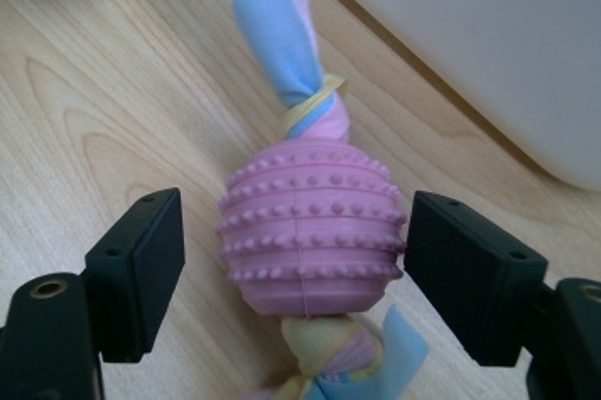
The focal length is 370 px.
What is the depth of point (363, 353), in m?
0.082
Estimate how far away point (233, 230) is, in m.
0.086
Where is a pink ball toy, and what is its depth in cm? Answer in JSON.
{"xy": [311, 225], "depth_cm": 7.9}
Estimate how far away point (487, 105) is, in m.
0.148
